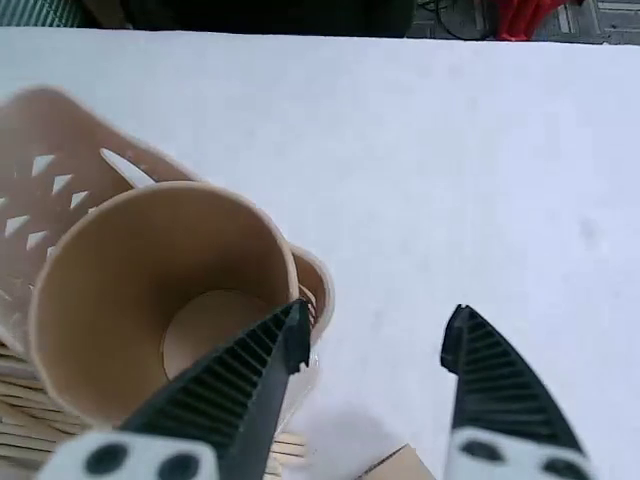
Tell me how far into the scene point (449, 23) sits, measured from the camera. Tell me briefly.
The range from the camera to point (449, 23) is 126.6 centimetres.

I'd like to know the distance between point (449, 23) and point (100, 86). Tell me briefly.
Point (449, 23) and point (100, 86) are 115.3 centimetres apart.

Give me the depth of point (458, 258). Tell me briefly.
The camera sees point (458, 258) at a depth of 30.7 centimetres.

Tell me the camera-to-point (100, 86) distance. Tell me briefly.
From the viewpoint of this photo, point (100, 86) is 35.6 centimetres away.

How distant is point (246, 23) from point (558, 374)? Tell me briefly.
The distance separating point (558, 374) and point (246, 23) is roughly 64.0 centimetres.

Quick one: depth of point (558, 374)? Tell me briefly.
Point (558, 374) lies at roughly 28.0 centimetres from the camera.

